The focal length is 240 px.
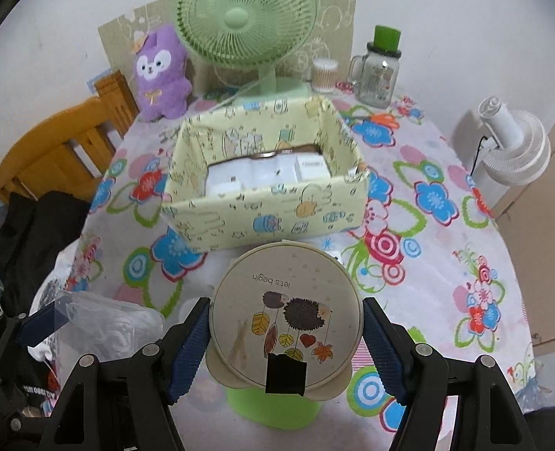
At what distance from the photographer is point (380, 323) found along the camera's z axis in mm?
87

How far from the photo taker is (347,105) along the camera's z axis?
1.478 feet

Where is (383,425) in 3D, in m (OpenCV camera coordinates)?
(0.107, 0.203, 0.162)

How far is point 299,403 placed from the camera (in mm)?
182

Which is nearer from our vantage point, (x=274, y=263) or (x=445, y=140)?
(x=274, y=263)

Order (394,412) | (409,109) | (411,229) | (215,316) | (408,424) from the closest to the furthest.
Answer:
(408,424) → (215,316) → (394,412) → (411,229) → (409,109)

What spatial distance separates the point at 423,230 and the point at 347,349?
25.4cm

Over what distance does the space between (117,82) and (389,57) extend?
60.0 centimetres

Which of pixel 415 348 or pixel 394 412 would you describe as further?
pixel 394 412

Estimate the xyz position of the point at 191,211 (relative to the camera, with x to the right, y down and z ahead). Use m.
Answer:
(-0.078, -0.013, 0.209)

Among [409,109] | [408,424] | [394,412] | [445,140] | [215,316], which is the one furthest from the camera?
[409,109]

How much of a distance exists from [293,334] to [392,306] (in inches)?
7.27

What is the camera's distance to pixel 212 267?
0.272 metres

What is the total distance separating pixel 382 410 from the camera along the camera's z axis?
17.3 centimetres

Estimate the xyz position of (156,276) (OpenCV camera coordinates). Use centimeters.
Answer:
(-15.3, 6.2, 26.9)

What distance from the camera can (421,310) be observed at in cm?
22.5

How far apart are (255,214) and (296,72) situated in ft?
1.549

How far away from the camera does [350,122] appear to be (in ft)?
1.353

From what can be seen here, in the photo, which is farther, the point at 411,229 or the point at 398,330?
the point at 411,229

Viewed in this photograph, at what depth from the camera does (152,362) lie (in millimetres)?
64

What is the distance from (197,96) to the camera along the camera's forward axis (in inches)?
20.34

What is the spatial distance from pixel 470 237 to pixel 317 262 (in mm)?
306

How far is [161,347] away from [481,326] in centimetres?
34.0
